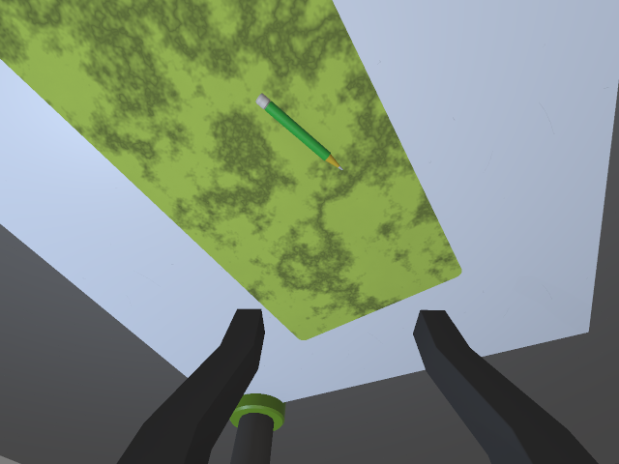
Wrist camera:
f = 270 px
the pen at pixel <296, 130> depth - 0.21 metres.
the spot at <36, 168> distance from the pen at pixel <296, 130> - 0.23 metres.
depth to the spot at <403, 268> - 0.29 metres.
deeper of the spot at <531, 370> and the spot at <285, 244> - The spot at <531, 370>.
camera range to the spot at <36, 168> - 0.24 metres.
